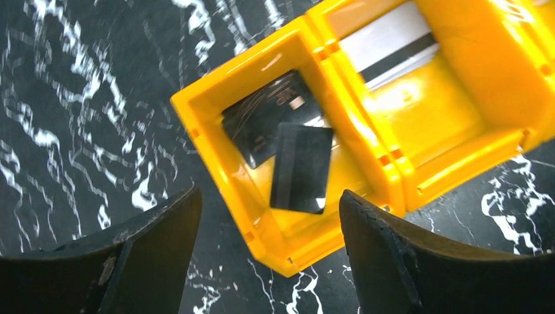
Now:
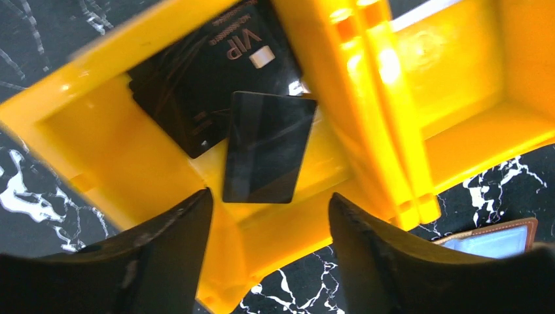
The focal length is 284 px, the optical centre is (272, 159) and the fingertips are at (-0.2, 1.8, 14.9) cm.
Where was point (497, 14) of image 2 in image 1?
[451, 71]
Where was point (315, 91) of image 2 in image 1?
[331, 122]
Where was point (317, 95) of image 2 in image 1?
[333, 125]
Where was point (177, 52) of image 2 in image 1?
[250, 101]
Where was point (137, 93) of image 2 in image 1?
[225, 125]
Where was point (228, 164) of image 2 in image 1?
[275, 174]
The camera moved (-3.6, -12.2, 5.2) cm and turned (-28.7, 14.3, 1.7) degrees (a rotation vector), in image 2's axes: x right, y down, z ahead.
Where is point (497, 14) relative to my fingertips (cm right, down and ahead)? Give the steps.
In image 1: (451, 71)
Lens distortion: small
Corrected for the turn = (451, 71) rotated by (28.7, -14.3, -1.7) degrees = (399, -110)
Parallax in y = -110 − 14 = -124 px
Pixels from centre = -110 − 159 = -269 px
Depth = (focal length × move down − pixels from centre × move ahead) ÷ parallax = (284 × (-12.2) − (-269) × 5.2) ÷ (-124) = (-3464.8 − (-1398.8)) ÷ (-124) = -2066 ÷ (-124) = 16.7 cm
Right of the camera ≈ 13.5 cm
Down from the camera ≈ -8.8 cm
Offset = (right, down, depth) − fingertips = (13.5, -8.8, 16.7) − (-0.2, 1.8, 14.9) = (13.7, -10.6, 1.8) cm
Is that point where the fingertips would close? no
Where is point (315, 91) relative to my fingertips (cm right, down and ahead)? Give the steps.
In image 1: (331, 122)
Lens distortion: small
Corrected for the turn = (331, 122) rotated by (28.7, -14.3, -1.7) degrees = (259, -47)
Parallax in y = -47 − 91 = -138 px
Pixels from centre = -47 − 159 = -206 px
Depth = (focal length × move down − pixels from centre × move ahead) ÷ parallax = (284 × (-12.2) − (-206) × 5.2) ÷ (-138) = (-3464.8 − (-1071.2)) ÷ (-138) = -2393.6 ÷ (-138) = 17.3 cm
Right of the camera = (x − centre x) × depth ÷ focal length = (315 − 272) × 17.3 ÷ 284 = 2.6 cm
Down from the camera = (y − centre y) × depth ÷ focal length = (91 − 159) × 17.3 ÷ 284 = -4.1 cm
Offset = (right, down, depth) − fingertips = (2.6, -4.1, 17.3) − (-0.2, 1.8, 14.9) = (2.8, -5.9, 2.4) cm
Is that point where the fingertips would close? no
